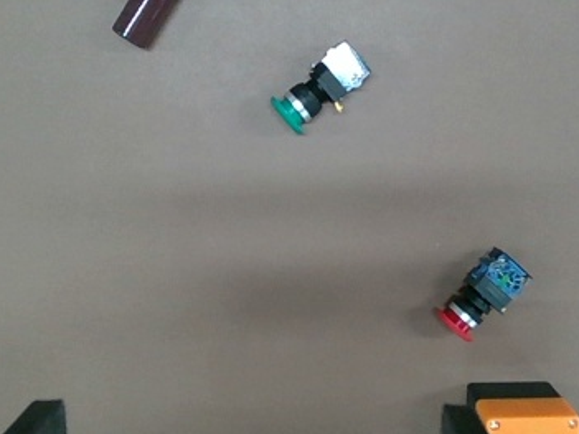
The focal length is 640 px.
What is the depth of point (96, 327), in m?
0.563
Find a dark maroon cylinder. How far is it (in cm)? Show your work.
Position in the image: (152, 0)
Edge pixels: (128, 0), (163, 21)
Size in the image = sqrt((163 - 128)^2 + (21 - 0)^2) = 41 px
True size: about 3.1 cm
Distance = focal length * true size / size in the image = 640 * 3.1 / 41 = 48.4 cm
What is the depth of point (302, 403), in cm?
57.5
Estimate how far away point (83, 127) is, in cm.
53.5
